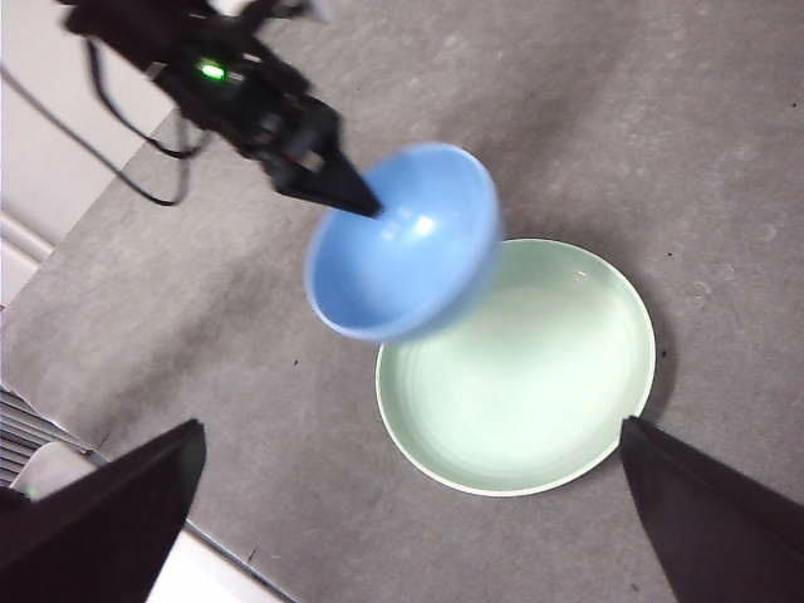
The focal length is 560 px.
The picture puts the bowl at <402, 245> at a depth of forty-two centimetres.
